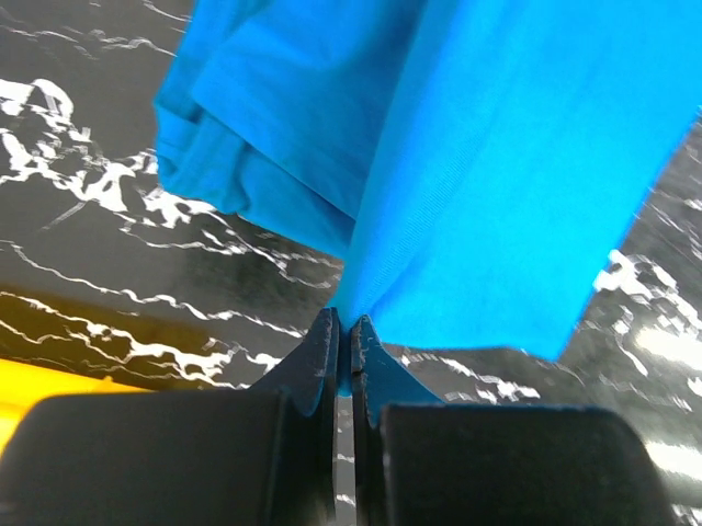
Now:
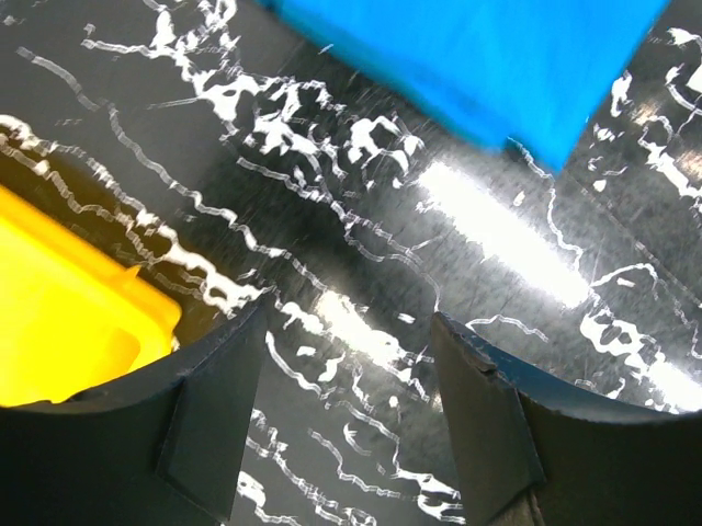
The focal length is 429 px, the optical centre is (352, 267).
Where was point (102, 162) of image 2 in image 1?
[32, 296]
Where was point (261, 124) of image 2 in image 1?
[152, 203]
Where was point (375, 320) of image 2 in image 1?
hidden
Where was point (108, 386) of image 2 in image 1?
on the gripper
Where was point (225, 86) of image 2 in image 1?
[99, 181]
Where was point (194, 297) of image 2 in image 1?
[175, 378]
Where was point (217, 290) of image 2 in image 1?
[191, 366]
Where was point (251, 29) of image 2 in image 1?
[95, 114]
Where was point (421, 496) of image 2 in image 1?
hidden
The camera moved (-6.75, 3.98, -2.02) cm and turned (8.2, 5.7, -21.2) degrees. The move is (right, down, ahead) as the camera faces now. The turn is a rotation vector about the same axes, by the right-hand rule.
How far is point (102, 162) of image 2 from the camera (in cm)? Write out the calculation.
In image 1: (32, 296)
Lens distortion: small
Corrected for the turn = (32, 296) rotated by (-8.2, -5.7, 21.2) degrees = (-38, 225)
Disparity in x = -38 - 102 = -140 px
Pixels from centre = -38 - 352 = -390 px
Depth = (focal length × move right - pixels from centre × move ahead) / disparity = (429 × (-6.75) - (-390) × (-2.02)) / (-140) = (-2895.75 - 787.8) / (-140) = -3683.55 / (-140) = 26.3 cm
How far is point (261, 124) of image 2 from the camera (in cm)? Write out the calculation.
In image 1: (152, 203)
Lens distortion: small
Corrected for the turn = (152, 203) rotated by (-8.2, -5.7, 21.2) degrees = (131, 185)
Disparity in x = 131 - 261 = -130 px
Pixels from centre = 131 - 352 = -221 px
Depth = (focal length × move right - pixels from centre × move ahead) / disparity = (429 × (-6.75) - (-221) × (-2.02)) / (-130) = (-2895.75 - 446.42) / (-130) = -3342.17 / (-130) = 25.7 cm
